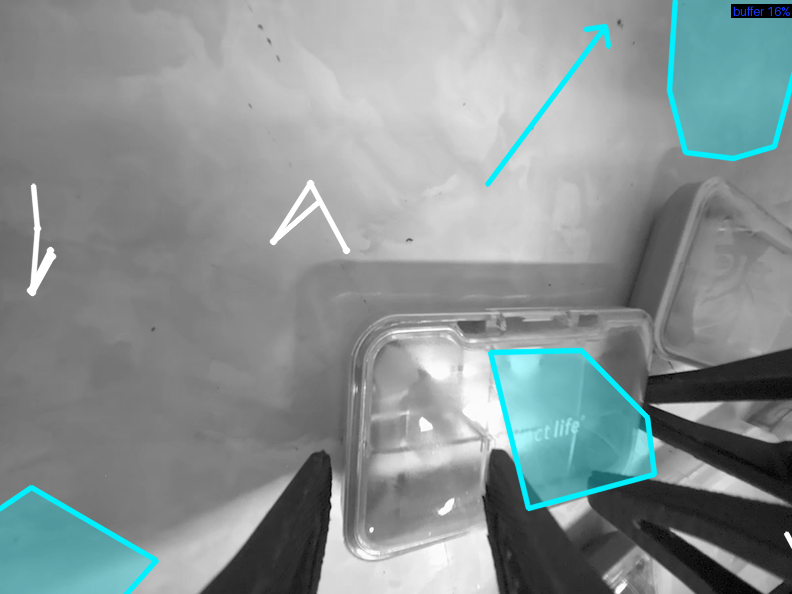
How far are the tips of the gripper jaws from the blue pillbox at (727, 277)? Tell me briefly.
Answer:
About 7.2 inches.
